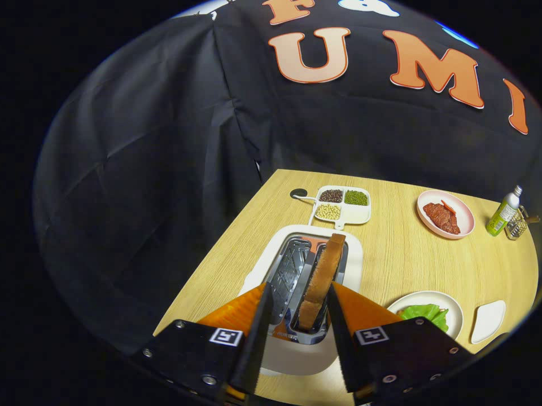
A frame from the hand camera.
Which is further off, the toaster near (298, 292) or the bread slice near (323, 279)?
The toaster is further away.
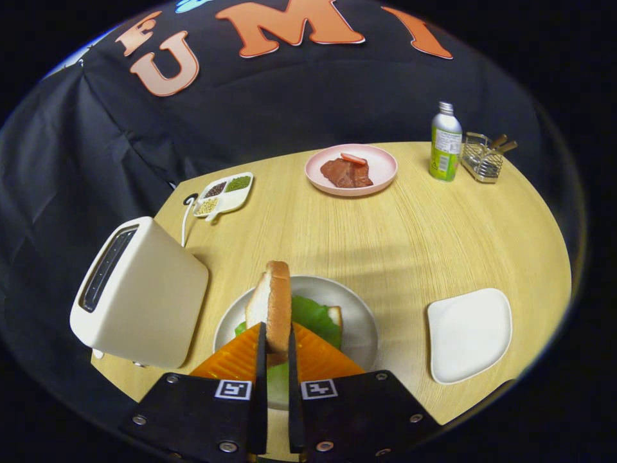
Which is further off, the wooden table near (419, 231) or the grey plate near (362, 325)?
The wooden table is further away.
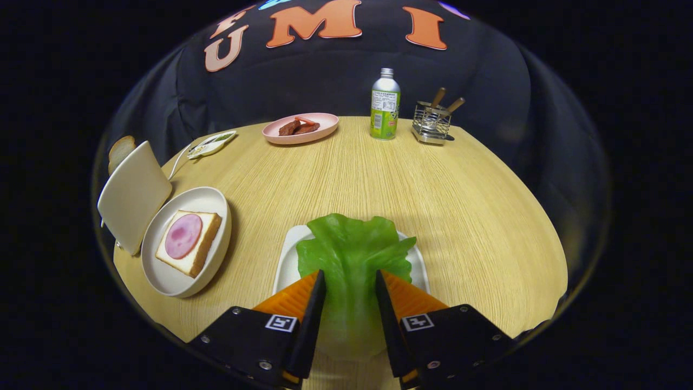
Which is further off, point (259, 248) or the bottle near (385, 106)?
The bottle near (385, 106) is further away.
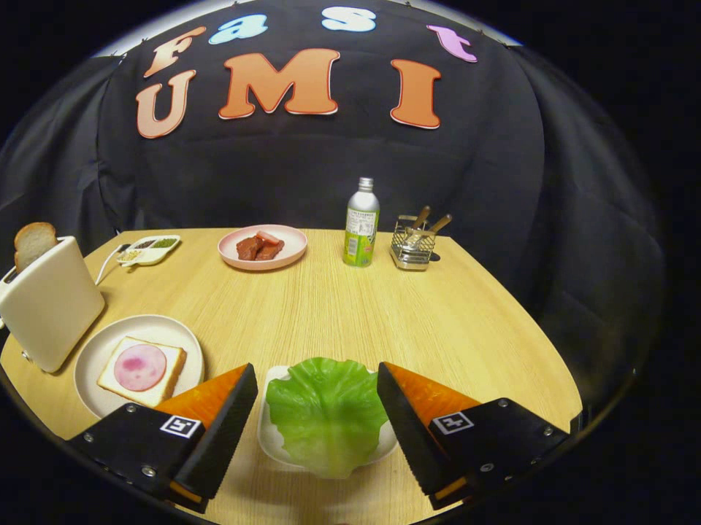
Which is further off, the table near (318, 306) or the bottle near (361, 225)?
The bottle is further away.
